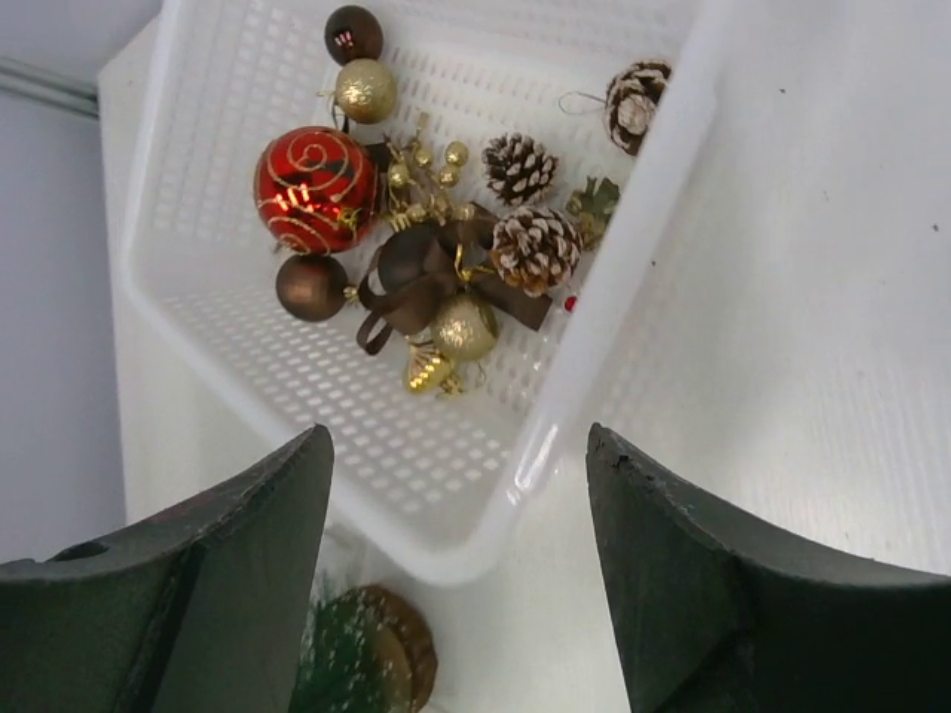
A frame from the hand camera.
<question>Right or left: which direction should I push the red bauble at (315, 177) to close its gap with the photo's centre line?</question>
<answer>right</answer>
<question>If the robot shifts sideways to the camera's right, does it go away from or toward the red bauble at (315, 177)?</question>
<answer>away from</answer>
